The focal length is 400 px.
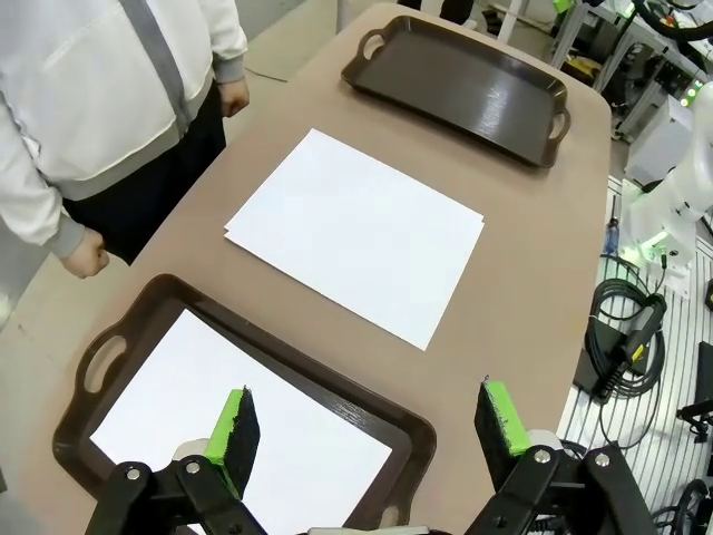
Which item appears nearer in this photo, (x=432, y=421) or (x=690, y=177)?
(x=432, y=421)

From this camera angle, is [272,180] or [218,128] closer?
[272,180]

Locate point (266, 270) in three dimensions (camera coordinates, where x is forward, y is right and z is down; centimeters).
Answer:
(50.3, -11.1, 0.1)

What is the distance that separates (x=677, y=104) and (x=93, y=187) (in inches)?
97.13

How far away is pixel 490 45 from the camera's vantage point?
761mm

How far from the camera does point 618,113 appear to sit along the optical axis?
188.6cm

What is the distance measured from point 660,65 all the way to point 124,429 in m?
2.563

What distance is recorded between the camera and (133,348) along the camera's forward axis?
44.0cm

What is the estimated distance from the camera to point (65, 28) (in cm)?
31.8

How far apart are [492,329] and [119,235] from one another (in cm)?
64.4

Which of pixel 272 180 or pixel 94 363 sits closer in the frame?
pixel 94 363

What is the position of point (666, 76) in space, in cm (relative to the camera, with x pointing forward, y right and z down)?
(152.2, 170.8, -105.4)

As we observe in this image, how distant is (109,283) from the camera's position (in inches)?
54.28

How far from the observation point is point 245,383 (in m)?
0.436

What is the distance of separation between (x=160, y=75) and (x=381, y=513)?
24.73 inches

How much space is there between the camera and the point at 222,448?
108 mm

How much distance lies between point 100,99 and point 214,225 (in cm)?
23.9

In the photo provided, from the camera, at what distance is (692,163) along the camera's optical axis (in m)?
0.566

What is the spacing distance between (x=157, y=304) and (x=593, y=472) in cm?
49.0

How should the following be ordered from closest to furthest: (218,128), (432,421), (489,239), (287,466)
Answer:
(287,466) < (432,421) < (489,239) < (218,128)

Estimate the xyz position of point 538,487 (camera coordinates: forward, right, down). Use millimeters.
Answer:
(82, 46, 54)

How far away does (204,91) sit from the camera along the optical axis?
58.9 cm

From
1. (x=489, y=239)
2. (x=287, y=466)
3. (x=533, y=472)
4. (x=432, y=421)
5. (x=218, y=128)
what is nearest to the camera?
(x=533, y=472)
